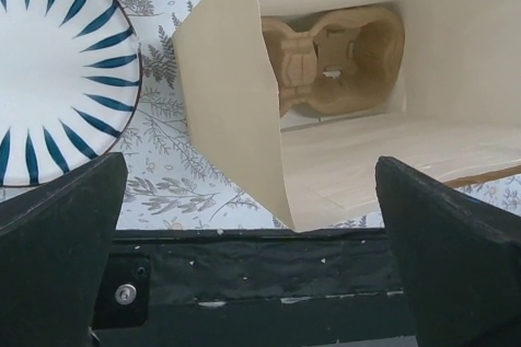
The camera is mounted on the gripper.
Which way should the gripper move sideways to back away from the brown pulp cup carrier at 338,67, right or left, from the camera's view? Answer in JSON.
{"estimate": "left"}

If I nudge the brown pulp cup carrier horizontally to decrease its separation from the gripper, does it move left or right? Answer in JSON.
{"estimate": "left"}

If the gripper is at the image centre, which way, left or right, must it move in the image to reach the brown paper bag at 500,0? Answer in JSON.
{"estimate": "right"}

